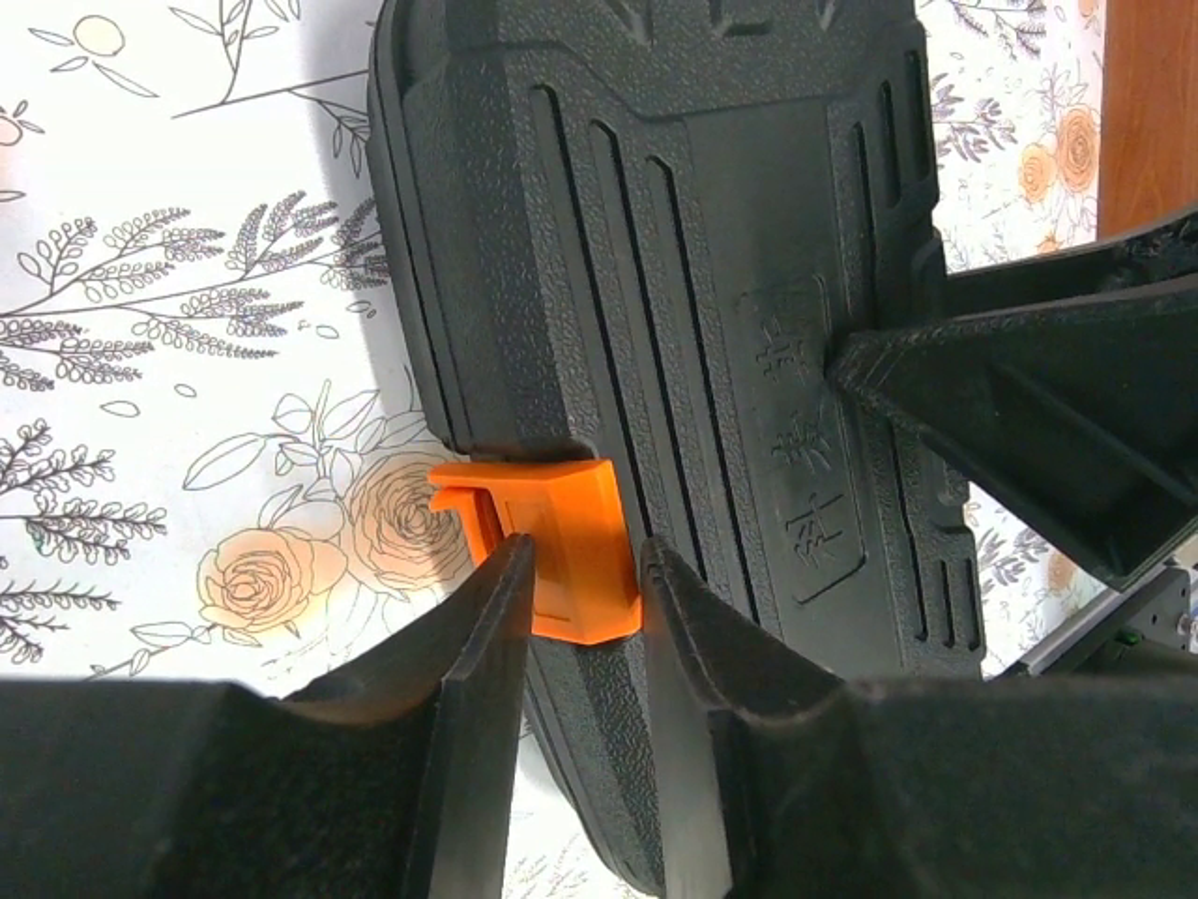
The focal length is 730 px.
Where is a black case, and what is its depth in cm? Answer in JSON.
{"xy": [646, 201], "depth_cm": 14.4}
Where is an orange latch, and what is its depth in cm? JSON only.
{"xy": [564, 504], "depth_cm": 13.8}
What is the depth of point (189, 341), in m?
0.163
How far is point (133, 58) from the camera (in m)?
0.151
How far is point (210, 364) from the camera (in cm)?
16.5
